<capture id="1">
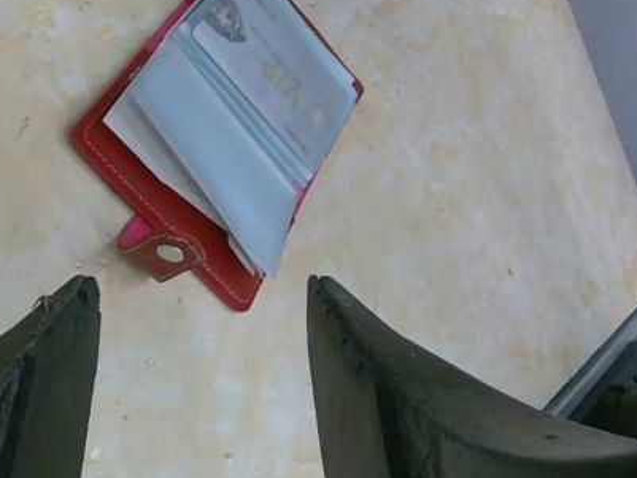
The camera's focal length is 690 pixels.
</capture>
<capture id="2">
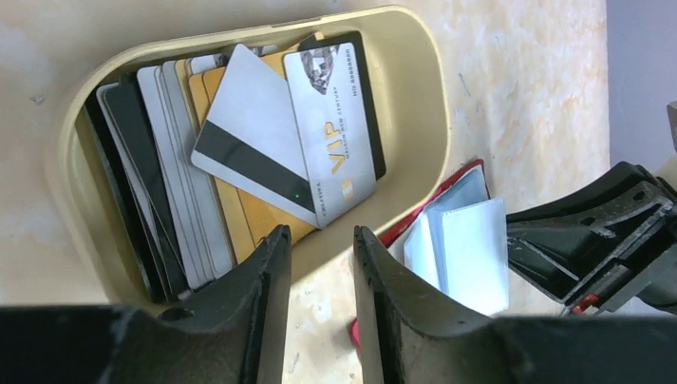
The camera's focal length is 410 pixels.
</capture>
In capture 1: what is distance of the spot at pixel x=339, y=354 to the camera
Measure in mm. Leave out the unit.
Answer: 114
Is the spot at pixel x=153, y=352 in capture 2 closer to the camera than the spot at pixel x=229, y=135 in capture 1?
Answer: yes
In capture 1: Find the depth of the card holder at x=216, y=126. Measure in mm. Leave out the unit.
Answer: 286
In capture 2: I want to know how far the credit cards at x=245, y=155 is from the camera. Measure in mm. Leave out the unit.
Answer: 170
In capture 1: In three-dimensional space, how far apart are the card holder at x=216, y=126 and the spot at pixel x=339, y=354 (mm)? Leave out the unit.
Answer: 190
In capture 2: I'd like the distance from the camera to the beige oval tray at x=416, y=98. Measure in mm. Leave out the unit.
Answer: 237
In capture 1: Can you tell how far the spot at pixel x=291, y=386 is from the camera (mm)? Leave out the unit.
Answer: 305
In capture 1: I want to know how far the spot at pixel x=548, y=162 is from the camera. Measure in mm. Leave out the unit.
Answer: 559
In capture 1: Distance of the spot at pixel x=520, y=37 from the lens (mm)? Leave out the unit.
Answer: 575
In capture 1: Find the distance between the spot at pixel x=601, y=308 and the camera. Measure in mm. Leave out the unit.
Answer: 566
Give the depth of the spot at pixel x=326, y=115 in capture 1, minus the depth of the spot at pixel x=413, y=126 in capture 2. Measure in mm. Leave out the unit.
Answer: 100
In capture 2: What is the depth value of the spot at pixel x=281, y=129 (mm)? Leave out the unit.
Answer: 184
